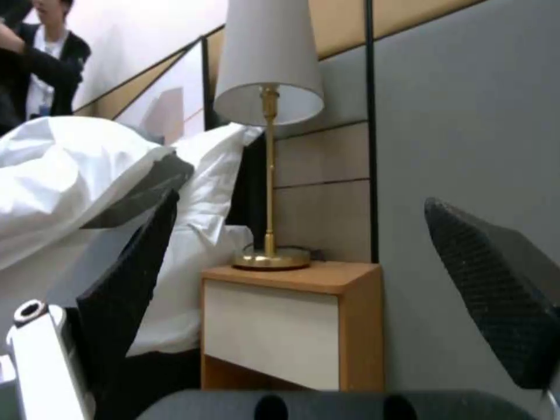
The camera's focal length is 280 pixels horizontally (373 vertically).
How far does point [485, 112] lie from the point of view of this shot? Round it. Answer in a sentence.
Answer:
Relative to the camera, point [485, 112] sits at a depth of 68 centimeters.
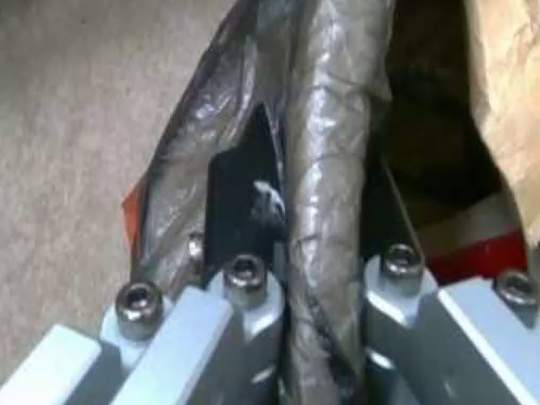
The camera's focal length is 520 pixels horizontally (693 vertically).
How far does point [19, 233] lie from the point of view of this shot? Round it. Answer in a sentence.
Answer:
Relative to the camera, point [19, 233] sits at a depth of 41 centimeters.
